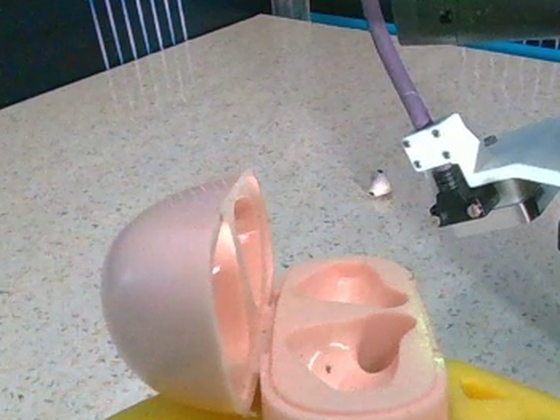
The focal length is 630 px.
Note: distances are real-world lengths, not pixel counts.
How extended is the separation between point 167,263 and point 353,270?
0.04m

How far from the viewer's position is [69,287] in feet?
1.19

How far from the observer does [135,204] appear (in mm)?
431

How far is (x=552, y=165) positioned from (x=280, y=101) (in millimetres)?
373

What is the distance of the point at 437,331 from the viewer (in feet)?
0.98

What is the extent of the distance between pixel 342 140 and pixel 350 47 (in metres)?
0.23

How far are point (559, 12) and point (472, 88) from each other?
15.57 inches

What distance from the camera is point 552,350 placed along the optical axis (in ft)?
0.92

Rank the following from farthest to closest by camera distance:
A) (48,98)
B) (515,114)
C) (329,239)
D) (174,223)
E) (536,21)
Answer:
(48,98), (515,114), (329,239), (536,21), (174,223)

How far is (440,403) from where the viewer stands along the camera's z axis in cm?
6.2

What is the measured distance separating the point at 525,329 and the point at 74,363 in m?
0.22

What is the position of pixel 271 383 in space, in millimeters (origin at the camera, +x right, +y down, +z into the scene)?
(-1, 18, 66)

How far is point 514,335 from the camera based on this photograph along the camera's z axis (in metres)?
0.29

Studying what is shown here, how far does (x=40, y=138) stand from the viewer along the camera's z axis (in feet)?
1.77

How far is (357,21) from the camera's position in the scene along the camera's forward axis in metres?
0.79

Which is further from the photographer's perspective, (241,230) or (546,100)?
(546,100)

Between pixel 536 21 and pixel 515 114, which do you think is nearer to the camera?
pixel 536 21

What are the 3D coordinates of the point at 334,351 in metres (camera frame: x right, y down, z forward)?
(0.007, 0.017, 0.075)

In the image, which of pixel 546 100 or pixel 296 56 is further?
pixel 296 56

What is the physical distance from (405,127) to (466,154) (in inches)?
10.47

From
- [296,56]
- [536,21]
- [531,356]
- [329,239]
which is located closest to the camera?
[536,21]

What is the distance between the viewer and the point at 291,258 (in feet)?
1.19

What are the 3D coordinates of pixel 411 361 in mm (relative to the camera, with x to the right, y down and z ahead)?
(14, 16, 67)
